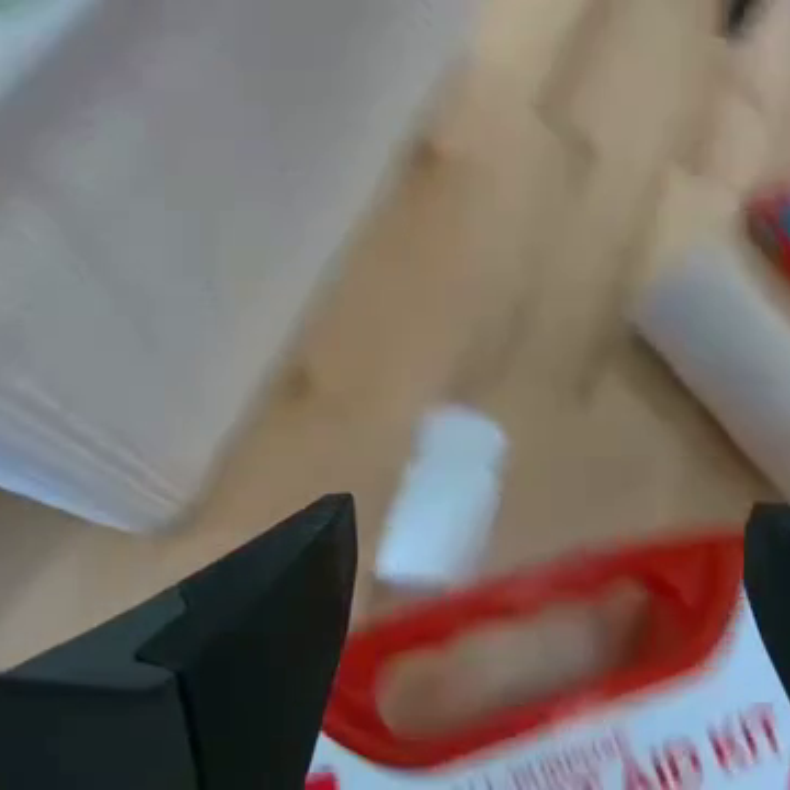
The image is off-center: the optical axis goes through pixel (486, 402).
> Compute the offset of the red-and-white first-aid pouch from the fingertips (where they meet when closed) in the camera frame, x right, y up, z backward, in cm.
5.5, -8.6, -12.3
